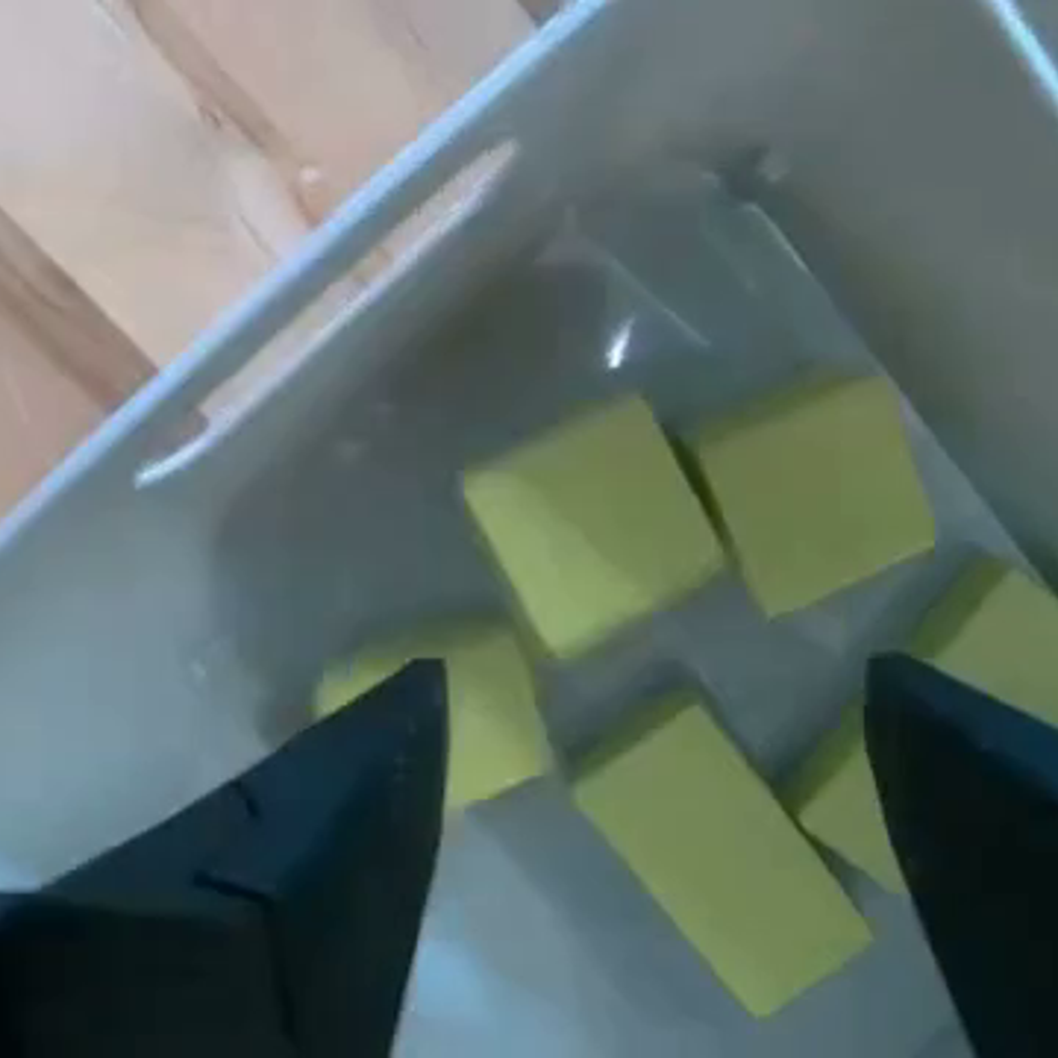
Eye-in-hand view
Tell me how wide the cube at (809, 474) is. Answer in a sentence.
The width across the cube at (809, 474) works out to 0.033 m.
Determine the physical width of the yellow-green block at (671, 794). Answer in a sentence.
The span of the yellow-green block at (671, 794) from edge to edge is 0.029 m.
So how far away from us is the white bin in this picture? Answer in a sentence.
The camera is separated from the white bin by 0.124 m.
